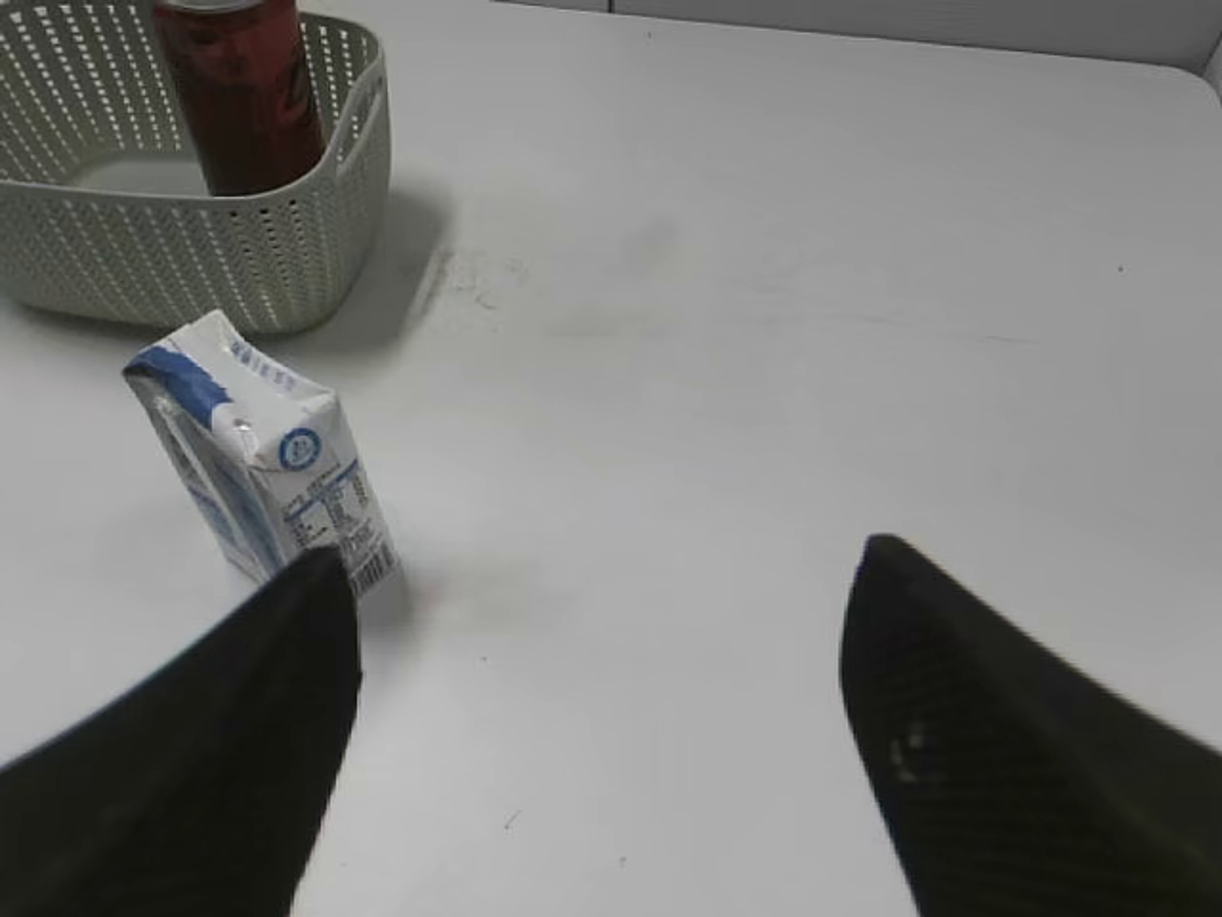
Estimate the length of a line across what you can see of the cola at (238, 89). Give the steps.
Real size ≈ 5.3 cm
Edges: (181, 102), (310, 75)
Apparent size = √((310 - 181)² + (102 - 75)²) = 132 px
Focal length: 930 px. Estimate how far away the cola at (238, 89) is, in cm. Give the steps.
Distance from the camera = focal length × real size / apparent size = 930 × 5.3 / 132 = 37.3 cm
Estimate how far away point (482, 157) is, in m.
0.538
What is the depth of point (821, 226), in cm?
49.8
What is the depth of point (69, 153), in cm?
51.1
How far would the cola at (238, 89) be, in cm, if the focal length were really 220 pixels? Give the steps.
Distance from the camera = focal length × real size / apparent size = 220 × 5.3 / 132 = 8.8 cm
